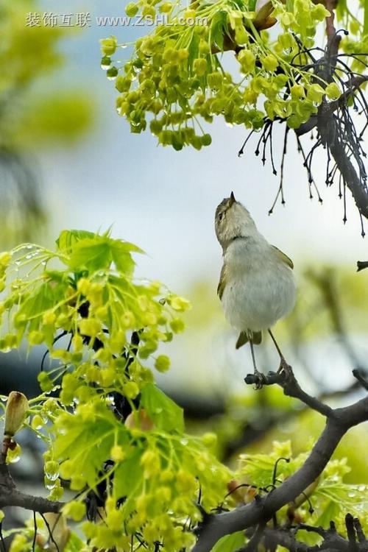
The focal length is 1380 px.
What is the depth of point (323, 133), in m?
0.577
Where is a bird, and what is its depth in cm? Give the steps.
Pixel: (252, 278)
Endpoints: (232, 193), (260, 386)
Apparent size = sqrt((260 - 232)^2 + (386 - 193)^2) = 195 px
Real size: about 10.5 cm
Distance from the camera = focal length * real size / apparent size = 1380 * 10.5 / 195 = 74.3 cm
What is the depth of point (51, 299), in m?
0.504
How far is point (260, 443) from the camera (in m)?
0.859
